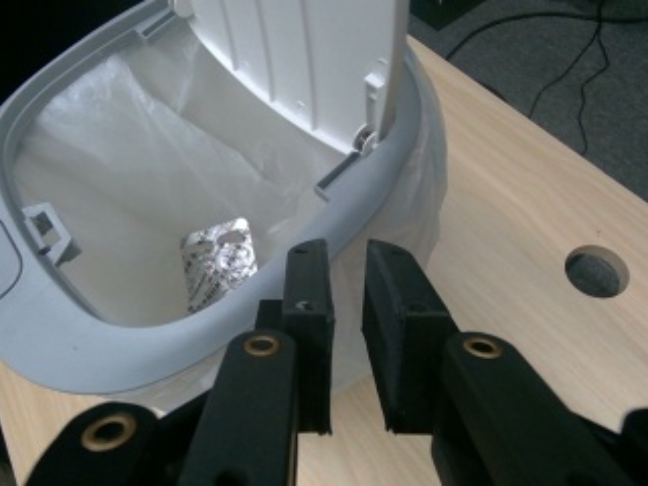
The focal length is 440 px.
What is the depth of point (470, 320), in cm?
37.5
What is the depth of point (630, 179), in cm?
105.4
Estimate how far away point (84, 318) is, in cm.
15.8
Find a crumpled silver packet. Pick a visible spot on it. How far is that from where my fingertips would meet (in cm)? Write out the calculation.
Where the fingertips would meet: pixel (335, 268), depth: about 11.2 cm
Crumpled silver packet: pixel (217, 262), depth: about 29.8 cm
Ahead = object depth - fingertip depth = 29.8 - 11.2 = 18.6 cm
Right of the fingertips: about -6.5 cm
Down from the fingertips: about 0.7 cm
Straight-line distance = sqrt(ahead^2 + right^2 + down^2) = sqrt(18.6^2 + (-6.5)^2 + 0.7^2) = 19.7 cm
